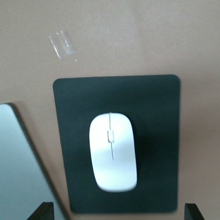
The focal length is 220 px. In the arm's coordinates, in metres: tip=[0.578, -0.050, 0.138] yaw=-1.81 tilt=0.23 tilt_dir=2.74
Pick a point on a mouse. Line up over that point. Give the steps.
Mouse: pixel (113, 152)
Where the gripper would land: (129, 141)
Error right in the picture ≈ -0.021 m
Error up in the picture ≈ -0.013 m
Picture right, in the arm's axes = (cos(yaw), sin(yaw)) = (cos(-1.81), sin(-1.81)) = (-0.237, -0.972)
Picture up, in the arm's axes = (-sin(yaw), cos(yaw)) = (0.972, -0.237)
Move = error right × picture right + error up × picture up = -0.021 × (-0.237, -0.972) + (-0.013) × (0.972, -0.237) = (-0.008, 0.023) m
New position = tip + move = (0.578, -0.050) + (-0.008, 0.023) = (0.570, -0.027) m
Length of the move = √((-0.008)² + 0.023²) = 0.024 m
Lined up to begin with (within 0.02 m)? 0.024 ≥ 0.02, so no
